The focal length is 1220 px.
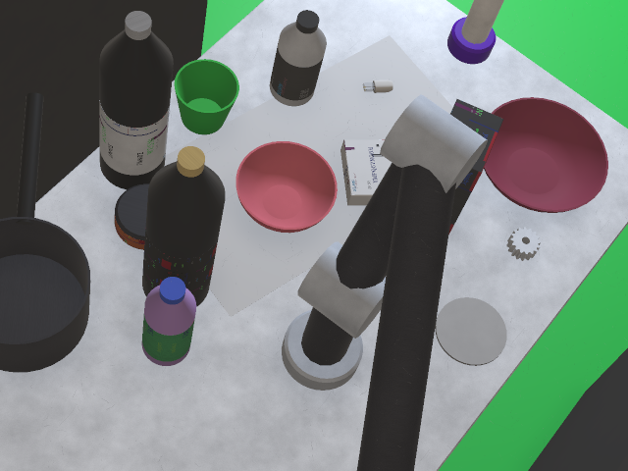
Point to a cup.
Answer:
(205, 94)

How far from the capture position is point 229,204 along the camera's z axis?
1.66 m

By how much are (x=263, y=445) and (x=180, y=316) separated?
205mm

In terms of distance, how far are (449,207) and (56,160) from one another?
115.0 centimetres

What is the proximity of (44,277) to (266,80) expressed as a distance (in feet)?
1.45

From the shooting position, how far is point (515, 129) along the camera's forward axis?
176.9 centimetres

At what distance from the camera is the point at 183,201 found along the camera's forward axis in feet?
4.42

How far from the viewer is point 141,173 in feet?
5.28

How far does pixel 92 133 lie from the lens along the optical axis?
7.517 feet

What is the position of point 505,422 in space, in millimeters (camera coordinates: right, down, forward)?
(373, 363, 2366)

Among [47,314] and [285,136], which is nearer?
[47,314]

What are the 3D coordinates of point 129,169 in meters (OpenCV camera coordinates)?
(-0.243, -0.087, 1.595)

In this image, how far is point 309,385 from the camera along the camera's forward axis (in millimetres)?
1536

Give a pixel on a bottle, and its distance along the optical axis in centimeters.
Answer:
(298, 60), 165.1 centimeters

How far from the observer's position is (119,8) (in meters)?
2.05

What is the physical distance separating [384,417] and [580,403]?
1.16 m

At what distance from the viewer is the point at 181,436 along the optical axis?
1.49 meters

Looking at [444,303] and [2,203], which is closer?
[444,303]

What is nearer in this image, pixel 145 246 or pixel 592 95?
pixel 145 246
